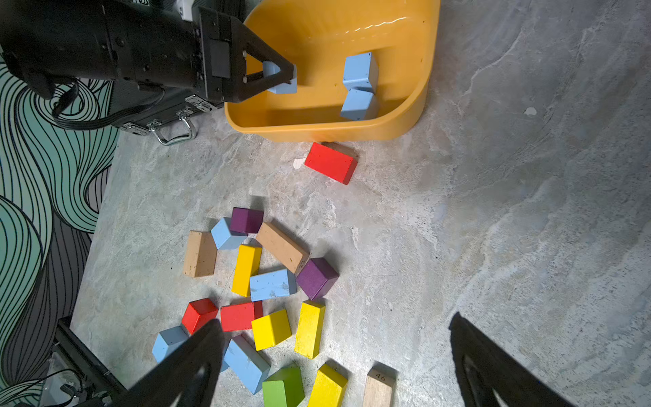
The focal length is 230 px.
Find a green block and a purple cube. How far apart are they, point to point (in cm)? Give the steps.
Green block: at (283, 393), depth ≈ 23.5 cm
Purple cube: at (317, 277), depth ≈ 23.8 cm
Gap across the image ≈ 11.6 cm
Depth gap = 23.8 - 23.5 = 0.3 cm
Distance = sqrt(gap across the image^2 + depth gap^2) = sqrt(11.6^2 + 0.3^2) = 11.6 cm
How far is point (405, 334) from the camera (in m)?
0.220
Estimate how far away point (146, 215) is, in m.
0.441
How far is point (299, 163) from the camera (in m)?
0.305
